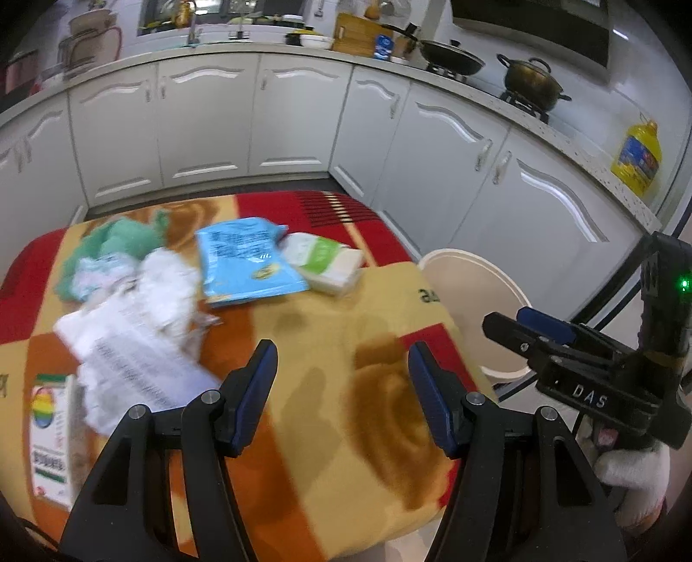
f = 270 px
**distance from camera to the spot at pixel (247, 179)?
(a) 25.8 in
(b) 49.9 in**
b

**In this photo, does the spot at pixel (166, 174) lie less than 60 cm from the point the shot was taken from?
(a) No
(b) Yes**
a

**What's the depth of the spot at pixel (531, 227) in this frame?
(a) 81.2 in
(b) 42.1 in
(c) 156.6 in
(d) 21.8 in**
d

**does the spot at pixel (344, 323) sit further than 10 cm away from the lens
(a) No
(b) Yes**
b

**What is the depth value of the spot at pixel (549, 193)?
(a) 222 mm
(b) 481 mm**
b

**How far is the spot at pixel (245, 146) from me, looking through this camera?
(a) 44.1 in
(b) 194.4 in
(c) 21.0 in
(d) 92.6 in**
a

